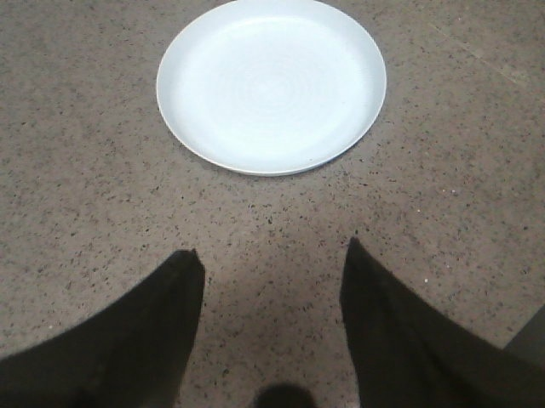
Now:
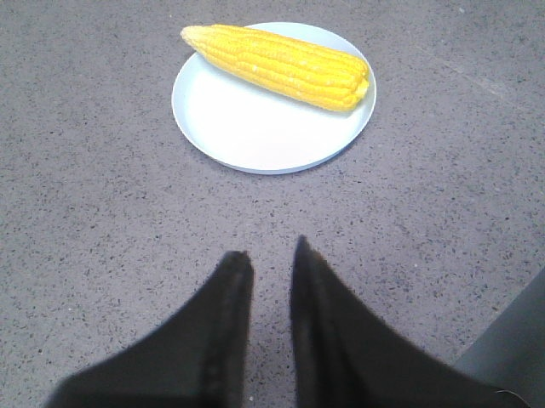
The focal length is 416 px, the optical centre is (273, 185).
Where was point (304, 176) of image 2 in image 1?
[305, 177]
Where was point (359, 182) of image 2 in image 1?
[366, 185]
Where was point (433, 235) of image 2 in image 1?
[445, 247]
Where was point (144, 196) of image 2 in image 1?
[128, 199]
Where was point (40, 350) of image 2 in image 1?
hidden
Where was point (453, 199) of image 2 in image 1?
[467, 205]
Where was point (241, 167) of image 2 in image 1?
[235, 169]
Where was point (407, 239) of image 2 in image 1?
[418, 249]
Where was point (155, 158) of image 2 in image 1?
[139, 155]
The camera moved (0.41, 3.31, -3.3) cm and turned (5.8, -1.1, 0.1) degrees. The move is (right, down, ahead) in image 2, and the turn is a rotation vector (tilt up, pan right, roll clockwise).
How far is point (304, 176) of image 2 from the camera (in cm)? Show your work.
Same point in image 1: (305, 177)
Lens distortion: small
With the camera's turn undone = (305, 177) rotated by (-5.8, 1.1, -0.1) degrees = (313, 219)
Parallax in y = 219 - 176 = 43 px
Pixels from centre = 219 - 185 = 34 px
Depth = (focal length * move down - pixels from centre * move ahead) / parallax = (416 * 3.31 - 34 * (-3.3)) / 43 = (1376.96 - (-112.2)) / 43 = 1489.16 / 43 = 34.6 cm
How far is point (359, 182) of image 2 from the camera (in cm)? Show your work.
Same point in image 1: (366, 185)
Lens distortion: small
With the camera's turn undone = (366, 185) rotated by (-5.8, 1.1, -0.1) degrees = (375, 227)
Parallax in y = 227 - 182 = 45 px
Pixels from centre = 227 - 185 = 42 px
Depth = (focal length * move down - pixels from centre * move ahead) / parallax = (416 * 3.31 - 42 * (-3.3)) / 45 = (1376.96 - (-138.6)) / 45 = 1515.56 / 45 = 33.7 cm
